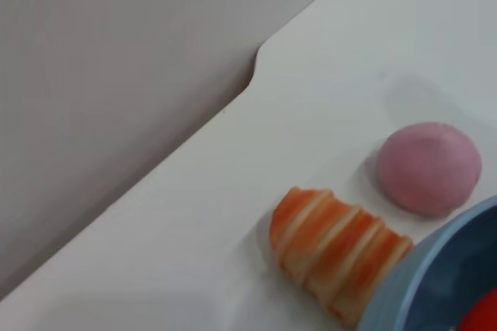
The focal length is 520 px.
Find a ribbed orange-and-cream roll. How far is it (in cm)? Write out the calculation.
Position in the image: (337, 251)
Opposite edges: (301, 286), (360, 206)
Size in the image = √((360 − 301)² + (286 − 206)²) = 99 px
Actual size ≈ 6.0 cm
Distance from the camera = focal length × actual size ÷ size in the image = 520 × 6.0 ÷ 99 = 31.5 cm
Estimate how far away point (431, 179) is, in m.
0.331
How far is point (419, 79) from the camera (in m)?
0.432
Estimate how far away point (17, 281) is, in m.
0.363
